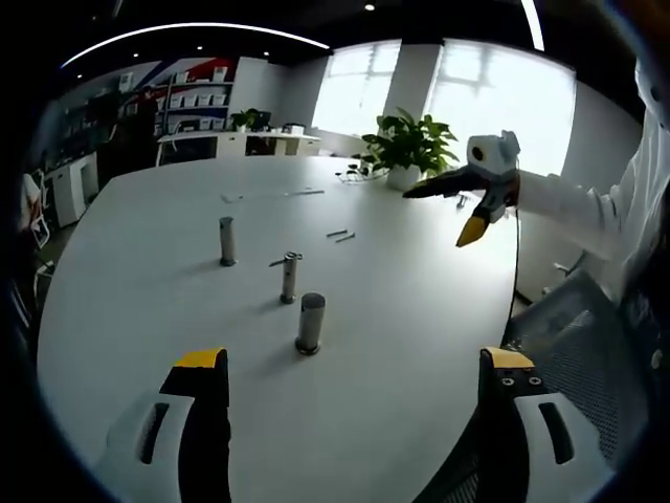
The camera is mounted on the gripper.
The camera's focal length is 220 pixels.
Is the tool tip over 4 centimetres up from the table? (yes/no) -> yes
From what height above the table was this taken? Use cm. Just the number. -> 19.1
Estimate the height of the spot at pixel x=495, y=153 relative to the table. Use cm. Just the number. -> 23.1
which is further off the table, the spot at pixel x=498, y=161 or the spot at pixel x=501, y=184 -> spot at pixel x=498, y=161
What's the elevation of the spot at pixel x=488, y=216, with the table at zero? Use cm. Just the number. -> 14.8
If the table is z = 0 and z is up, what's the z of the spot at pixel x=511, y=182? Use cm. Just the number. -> 20.4
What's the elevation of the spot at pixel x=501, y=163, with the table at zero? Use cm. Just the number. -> 22.1
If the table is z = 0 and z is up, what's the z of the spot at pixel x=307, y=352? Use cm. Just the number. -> 0.0
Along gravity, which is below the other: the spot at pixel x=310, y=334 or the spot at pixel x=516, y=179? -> spot at pixel x=310, y=334
